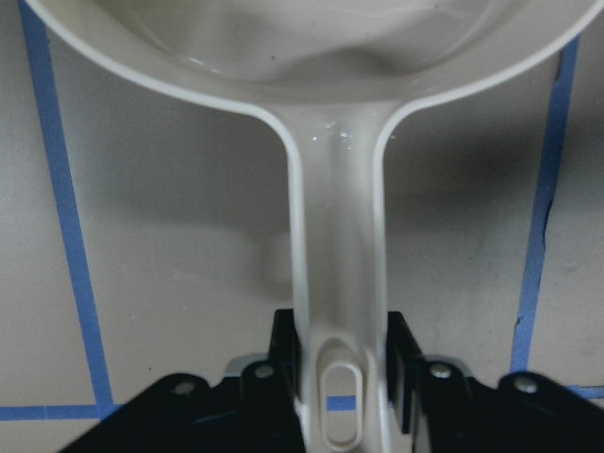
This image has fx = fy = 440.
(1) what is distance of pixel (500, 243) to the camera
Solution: 9.0 inches
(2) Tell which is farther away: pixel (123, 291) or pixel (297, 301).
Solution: pixel (123, 291)
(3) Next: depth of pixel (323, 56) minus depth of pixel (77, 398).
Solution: -2.2 inches
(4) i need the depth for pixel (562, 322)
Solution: 9.7 inches
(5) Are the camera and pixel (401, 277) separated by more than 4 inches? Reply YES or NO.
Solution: YES
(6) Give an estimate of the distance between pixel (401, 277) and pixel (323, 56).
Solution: 4.6 inches
